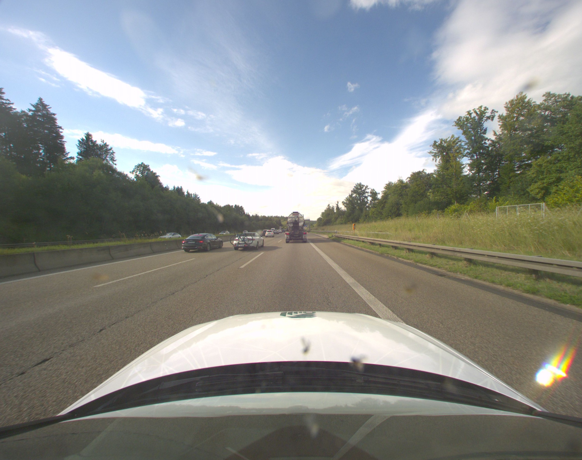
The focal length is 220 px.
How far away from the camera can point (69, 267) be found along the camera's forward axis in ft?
32.4

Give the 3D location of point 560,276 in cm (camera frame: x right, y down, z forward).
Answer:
(644, 114, 528)

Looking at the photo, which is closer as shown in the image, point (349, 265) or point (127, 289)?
point (127, 289)

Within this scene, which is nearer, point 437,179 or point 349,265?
point 349,265

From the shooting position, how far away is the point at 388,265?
871 centimetres

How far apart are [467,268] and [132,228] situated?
2054 inches

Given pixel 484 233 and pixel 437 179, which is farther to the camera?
pixel 437 179

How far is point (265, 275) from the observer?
282 inches

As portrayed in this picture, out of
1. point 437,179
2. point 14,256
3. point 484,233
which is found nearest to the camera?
point 14,256

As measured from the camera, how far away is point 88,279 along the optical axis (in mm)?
7201

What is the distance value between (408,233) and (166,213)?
53.8 m

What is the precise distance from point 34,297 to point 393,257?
1284 centimetres

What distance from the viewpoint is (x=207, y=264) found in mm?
9832

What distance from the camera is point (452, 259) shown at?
8422 mm

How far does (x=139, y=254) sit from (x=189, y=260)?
5.64 metres

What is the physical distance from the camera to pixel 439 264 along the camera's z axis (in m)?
8.11

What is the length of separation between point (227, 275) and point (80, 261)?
8.88 metres

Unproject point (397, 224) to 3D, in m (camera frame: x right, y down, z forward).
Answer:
(11.10, -0.44, 23.70)

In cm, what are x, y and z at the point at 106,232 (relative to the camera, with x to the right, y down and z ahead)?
(-3232, 63, 3736)

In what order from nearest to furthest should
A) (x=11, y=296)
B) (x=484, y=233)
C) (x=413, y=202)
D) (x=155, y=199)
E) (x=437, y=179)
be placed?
(x=11, y=296)
(x=484, y=233)
(x=155, y=199)
(x=413, y=202)
(x=437, y=179)

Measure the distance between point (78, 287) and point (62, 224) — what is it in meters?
40.5

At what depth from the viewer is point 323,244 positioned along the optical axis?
20971mm

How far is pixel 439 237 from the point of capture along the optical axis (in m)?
14.4
